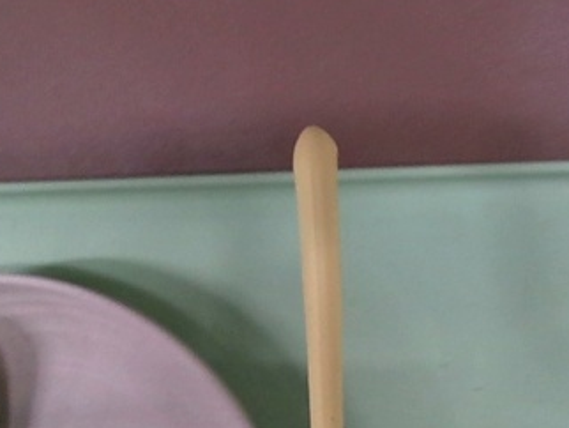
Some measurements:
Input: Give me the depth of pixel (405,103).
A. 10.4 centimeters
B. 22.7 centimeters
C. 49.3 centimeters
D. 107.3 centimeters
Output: B
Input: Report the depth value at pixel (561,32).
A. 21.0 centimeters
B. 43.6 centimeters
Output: A
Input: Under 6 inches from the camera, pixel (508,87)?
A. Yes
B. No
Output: B
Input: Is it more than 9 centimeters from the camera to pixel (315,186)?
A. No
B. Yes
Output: B
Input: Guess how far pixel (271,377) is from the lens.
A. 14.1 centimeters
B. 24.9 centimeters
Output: B
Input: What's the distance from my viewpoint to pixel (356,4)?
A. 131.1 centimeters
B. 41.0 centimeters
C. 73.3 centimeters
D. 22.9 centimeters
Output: D
